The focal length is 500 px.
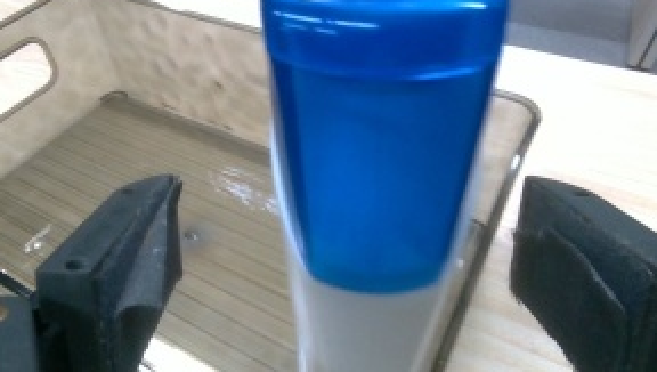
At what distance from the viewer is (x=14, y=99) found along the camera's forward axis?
326 millimetres

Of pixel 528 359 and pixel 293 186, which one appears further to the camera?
pixel 528 359

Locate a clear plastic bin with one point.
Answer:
(35, 142)

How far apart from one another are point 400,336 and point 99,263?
4.8 centimetres

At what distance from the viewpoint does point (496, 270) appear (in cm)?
23.7

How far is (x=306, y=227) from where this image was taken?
71 mm

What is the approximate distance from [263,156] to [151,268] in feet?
0.672

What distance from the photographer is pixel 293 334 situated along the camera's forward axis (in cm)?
21.4

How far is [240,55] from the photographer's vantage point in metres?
0.259

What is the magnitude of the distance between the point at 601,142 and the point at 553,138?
0.087 ft

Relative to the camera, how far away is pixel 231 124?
295mm

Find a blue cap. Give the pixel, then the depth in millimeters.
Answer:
(382,160), 63 millimeters

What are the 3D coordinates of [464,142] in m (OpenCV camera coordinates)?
(0.017, -0.006, 0.064)

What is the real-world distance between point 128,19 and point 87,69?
0.049m

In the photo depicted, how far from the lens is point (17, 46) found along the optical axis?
0.255 meters

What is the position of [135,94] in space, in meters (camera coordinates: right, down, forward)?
(-0.128, -0.061, 0.320)

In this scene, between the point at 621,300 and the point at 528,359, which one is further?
the point at 528,359

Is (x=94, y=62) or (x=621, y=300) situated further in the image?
(x=94, y=62)

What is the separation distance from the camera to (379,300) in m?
0.075
